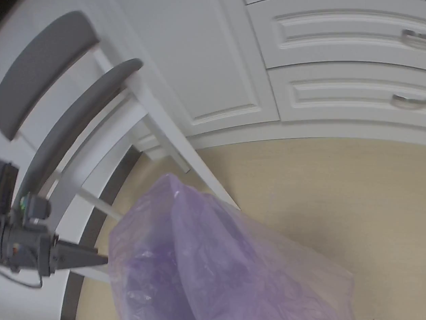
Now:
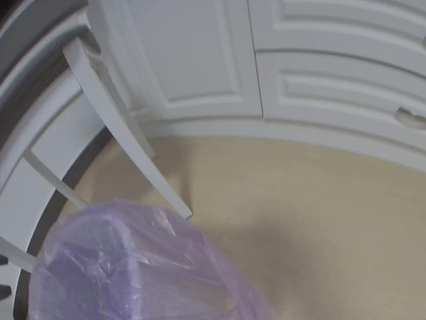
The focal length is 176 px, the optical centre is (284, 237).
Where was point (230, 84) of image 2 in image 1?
[250, 98]
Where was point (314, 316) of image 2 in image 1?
[350, 272]
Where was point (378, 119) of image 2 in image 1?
[377, 108]
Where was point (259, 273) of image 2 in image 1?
[301, 245]
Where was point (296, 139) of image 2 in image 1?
[312, 136]
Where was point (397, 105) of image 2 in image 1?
[391, 93]
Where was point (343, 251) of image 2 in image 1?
[366, 219]
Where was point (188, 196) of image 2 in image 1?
[233, 195]
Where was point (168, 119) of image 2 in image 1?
[195, 135]
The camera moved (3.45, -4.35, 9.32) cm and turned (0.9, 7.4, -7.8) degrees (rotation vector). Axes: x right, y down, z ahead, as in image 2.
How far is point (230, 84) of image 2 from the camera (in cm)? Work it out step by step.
Same point in image 1: (250, 98)
Lens distortion: too large to triangulate
Depth ≈ 36.4 cm
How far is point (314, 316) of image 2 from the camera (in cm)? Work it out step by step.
Same point in image 1: (350, 272)
Lens distortion: too large to triangulate
Depth ≈ 30.8 cm
